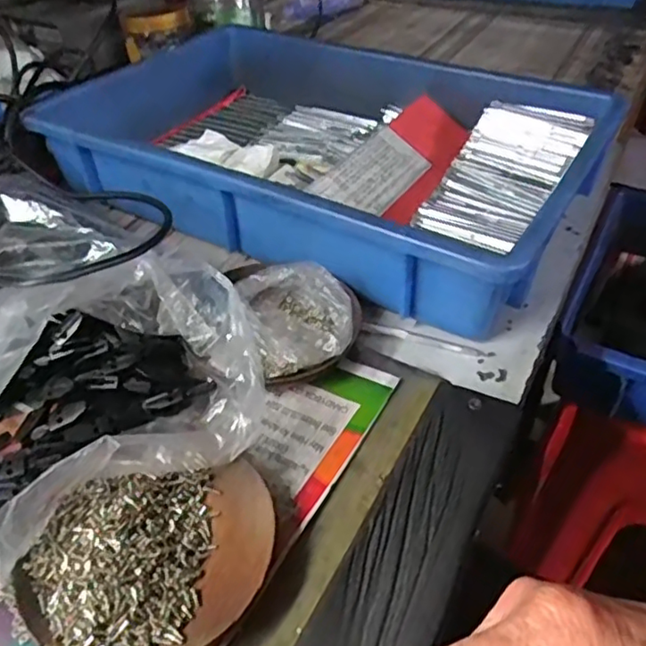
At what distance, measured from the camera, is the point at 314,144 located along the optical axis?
61.6 cm

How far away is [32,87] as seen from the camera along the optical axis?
566 mm

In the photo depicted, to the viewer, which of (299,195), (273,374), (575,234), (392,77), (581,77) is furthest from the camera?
(581,77)

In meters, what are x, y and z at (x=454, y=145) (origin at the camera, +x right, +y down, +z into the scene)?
(0.124, -0.166, 0.584)

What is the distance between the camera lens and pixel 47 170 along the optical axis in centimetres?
54.8

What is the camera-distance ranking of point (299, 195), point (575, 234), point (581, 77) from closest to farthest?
point (299, 195)
point (575, 234)
point (581, 77)

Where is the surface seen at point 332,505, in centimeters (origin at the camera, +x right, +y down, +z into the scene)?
(0.5, 9.3, 31.8)

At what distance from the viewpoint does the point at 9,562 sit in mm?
269

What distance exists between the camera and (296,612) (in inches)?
11.00

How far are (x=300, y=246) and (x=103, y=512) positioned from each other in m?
0.224

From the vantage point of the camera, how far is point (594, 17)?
0.949m

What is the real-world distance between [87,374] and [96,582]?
13.9 centimetres

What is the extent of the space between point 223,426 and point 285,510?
6.7 cm

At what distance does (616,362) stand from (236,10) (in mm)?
553

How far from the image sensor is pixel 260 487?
1.010 feet

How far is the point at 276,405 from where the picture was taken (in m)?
0.372

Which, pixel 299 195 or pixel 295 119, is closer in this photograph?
pixel 299 195

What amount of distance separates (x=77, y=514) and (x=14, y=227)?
22.5 cm

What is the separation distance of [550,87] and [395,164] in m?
0.156

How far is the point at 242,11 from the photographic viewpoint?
2.325ft

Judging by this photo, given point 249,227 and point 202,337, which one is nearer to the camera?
point 202,337

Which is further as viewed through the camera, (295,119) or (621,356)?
(295,119)

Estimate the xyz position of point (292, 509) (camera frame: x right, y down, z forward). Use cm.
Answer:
(-1.6, 9.4, 31.4)
